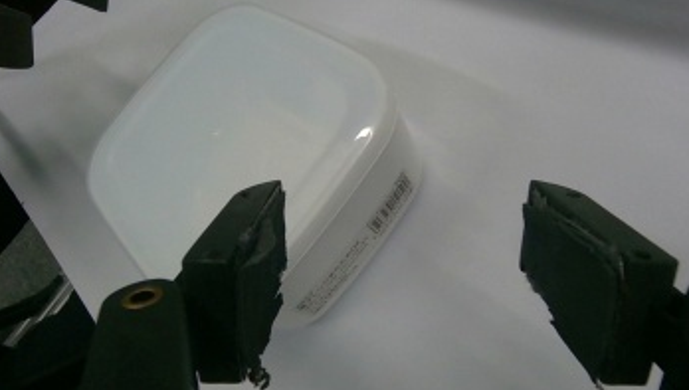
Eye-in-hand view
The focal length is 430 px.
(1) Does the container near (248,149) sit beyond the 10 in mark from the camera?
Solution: No
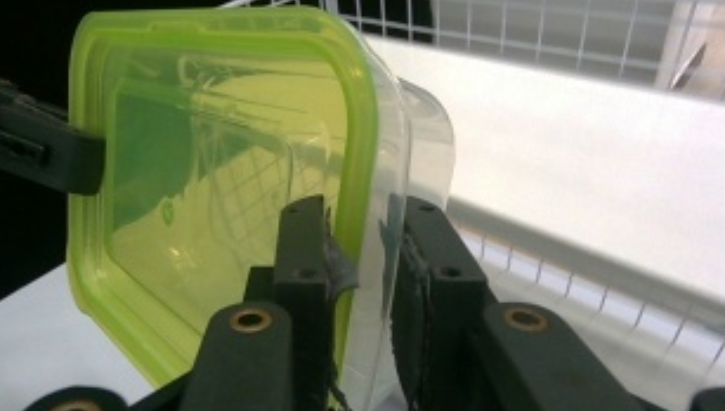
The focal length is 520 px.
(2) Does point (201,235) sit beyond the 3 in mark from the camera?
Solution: Yes
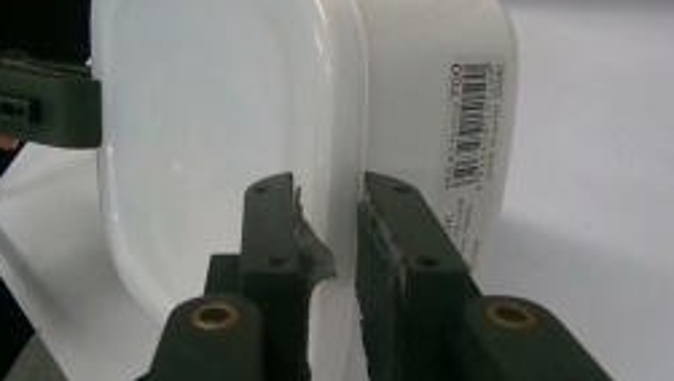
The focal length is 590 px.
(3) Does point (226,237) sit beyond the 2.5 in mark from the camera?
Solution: Yes
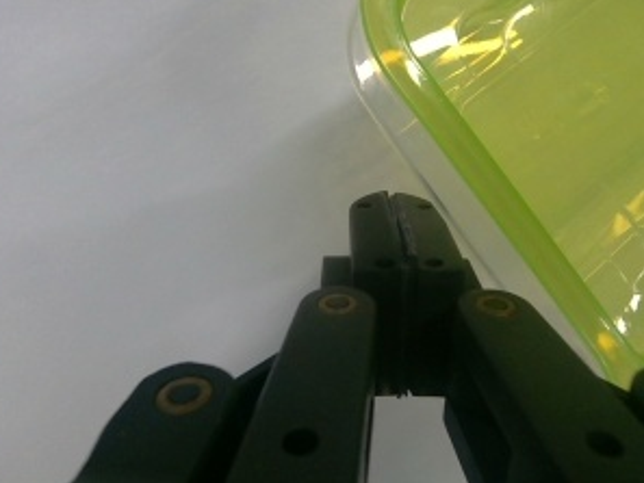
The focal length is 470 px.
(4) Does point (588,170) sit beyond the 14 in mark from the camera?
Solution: No
